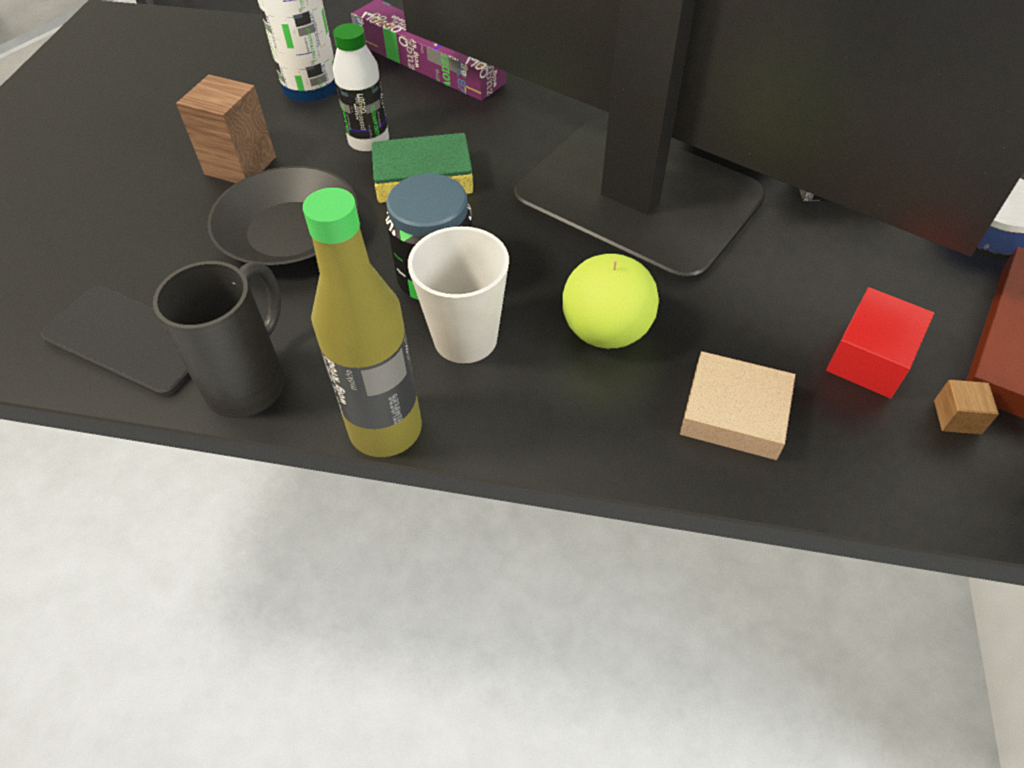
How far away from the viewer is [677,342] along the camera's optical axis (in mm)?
688

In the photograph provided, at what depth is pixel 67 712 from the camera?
134.8 cm

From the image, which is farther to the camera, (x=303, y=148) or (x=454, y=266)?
(x=303, y=148)

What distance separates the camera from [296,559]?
151.5 centimetres

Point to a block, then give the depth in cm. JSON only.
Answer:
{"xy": [965, 407], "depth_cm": 60.5}

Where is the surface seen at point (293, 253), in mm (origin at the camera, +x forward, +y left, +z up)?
(757, 212, 127)

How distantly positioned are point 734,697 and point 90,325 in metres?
1.168

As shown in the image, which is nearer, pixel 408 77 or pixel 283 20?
pixel 283 20

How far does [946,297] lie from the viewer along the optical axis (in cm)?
71.7

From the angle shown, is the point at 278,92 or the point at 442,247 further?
the point at 278,92

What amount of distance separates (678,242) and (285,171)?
1.334 feet

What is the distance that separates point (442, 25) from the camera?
31.87 inches

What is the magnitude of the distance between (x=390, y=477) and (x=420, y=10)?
1.645 feet

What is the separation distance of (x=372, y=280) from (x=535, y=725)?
1060mm

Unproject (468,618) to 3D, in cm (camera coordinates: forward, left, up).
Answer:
(144.0, 8.0, -43.4)

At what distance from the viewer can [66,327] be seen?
69.7 cm

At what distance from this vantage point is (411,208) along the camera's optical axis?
65.6 centimetres

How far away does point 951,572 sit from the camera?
1.913 feet
